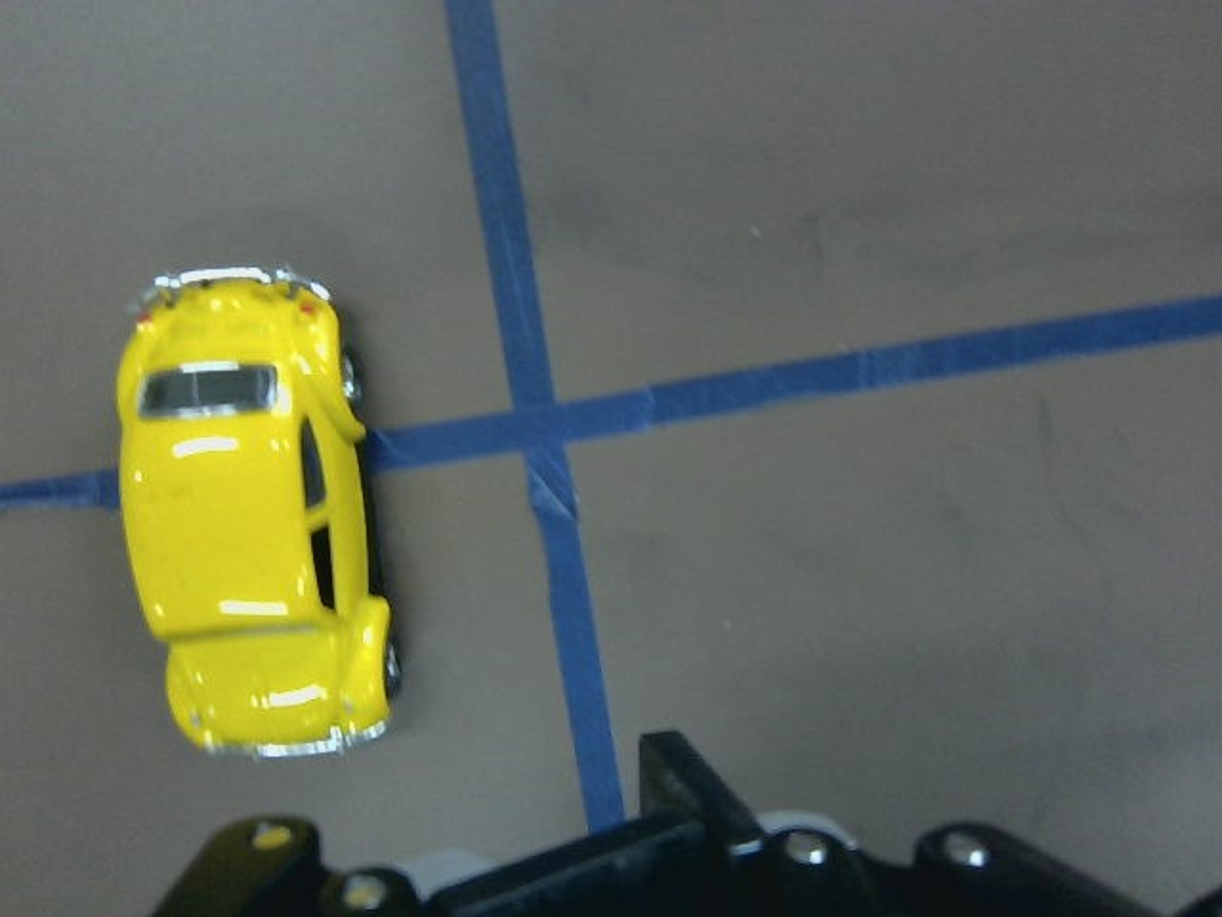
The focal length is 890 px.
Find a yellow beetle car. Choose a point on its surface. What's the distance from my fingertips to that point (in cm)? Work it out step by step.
Where the fingertips would meet: pixel (680, 778), depth ≈ 16.0 cm
Yellow beetle car: pixel (243, 488), depth ≈ 17.6 cm
Ahead = object depth − fingertip depth = 17.6 − 16.0 = 1.6 cm
Right of the fingertips ≈ -8.5 cm
Down from the fingertips ≈ -5.2 cm
Total distance = √(ahead² + right² + down²) = √(1.6² + (-8.5)² + (-5.2)²) = 10.1 cm
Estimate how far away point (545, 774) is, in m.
0.228
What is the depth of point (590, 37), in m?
0.191
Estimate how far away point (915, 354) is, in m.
0.210
